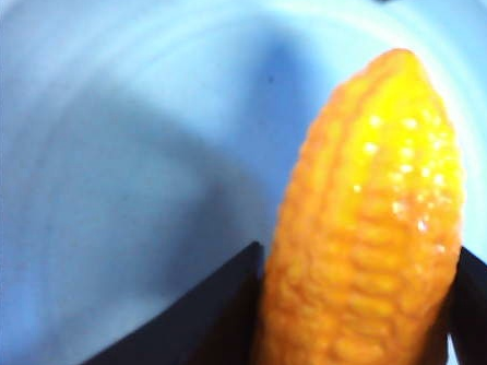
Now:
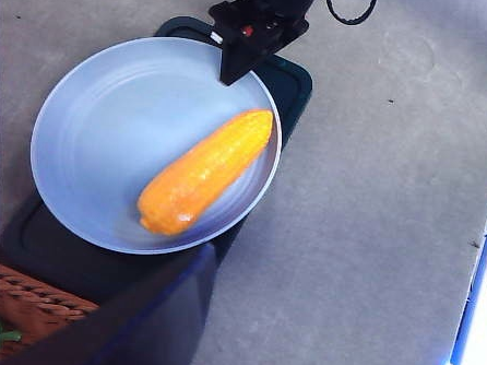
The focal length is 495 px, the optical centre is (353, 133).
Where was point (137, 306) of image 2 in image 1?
on the gripper
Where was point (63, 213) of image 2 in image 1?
out of view
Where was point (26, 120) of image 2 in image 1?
out of view
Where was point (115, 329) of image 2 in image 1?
on the gripper
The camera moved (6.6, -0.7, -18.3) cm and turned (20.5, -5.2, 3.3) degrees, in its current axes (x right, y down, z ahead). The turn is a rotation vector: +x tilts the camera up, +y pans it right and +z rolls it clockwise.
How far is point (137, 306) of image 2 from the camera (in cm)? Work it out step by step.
Same point in image 1: it moves with the camera, so can't triangulate
Estimated depth: about 8.9 cm
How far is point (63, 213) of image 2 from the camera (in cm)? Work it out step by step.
Same point in image 1: out of view, so can't triangulate
Estimated depth: about 38.5 cm
